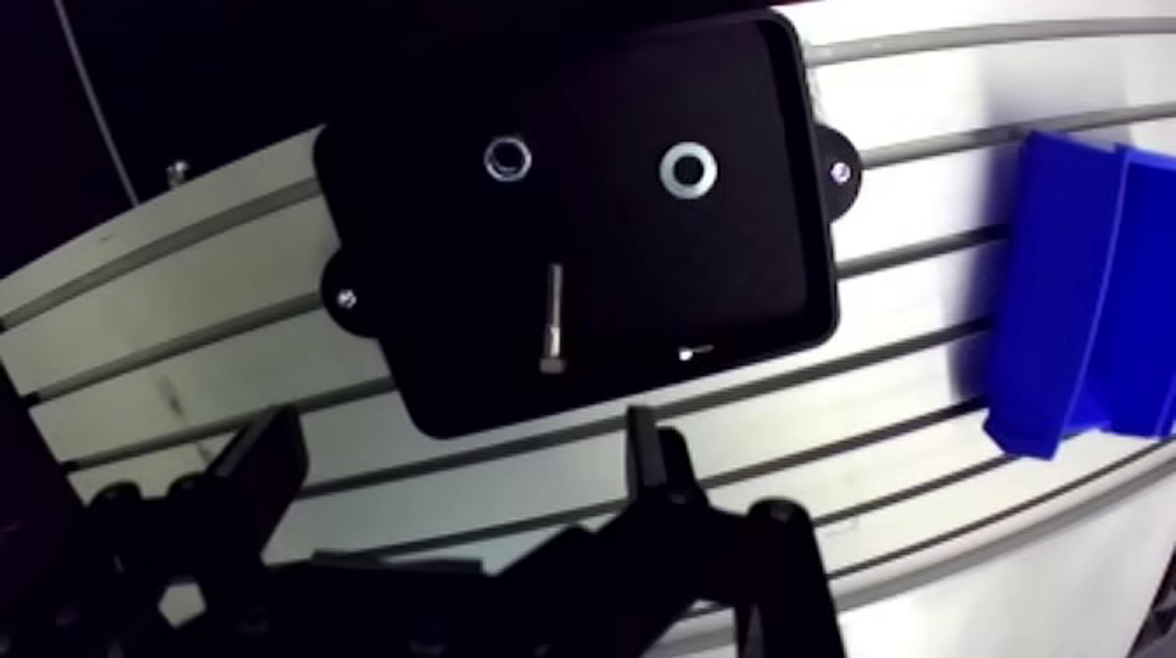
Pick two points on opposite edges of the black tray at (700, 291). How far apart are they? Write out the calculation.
True size ≈ 15.1 cm
Edges: (544, 50), (629, 392)
Apparent size = √((629 − 544)² + (392 − 50)²) = 352 px
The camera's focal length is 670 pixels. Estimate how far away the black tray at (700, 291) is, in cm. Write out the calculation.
Distance = focal length × true size / apparent size = 670 × 15.1 / 352 = 28.7 cm
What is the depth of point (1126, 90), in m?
0.254
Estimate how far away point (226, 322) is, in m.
0.298
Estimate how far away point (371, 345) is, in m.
0.304
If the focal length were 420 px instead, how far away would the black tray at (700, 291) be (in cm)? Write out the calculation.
Distance = focal length × true size / apparent size = 420 × 15.1 / 352 = 18.0 cm
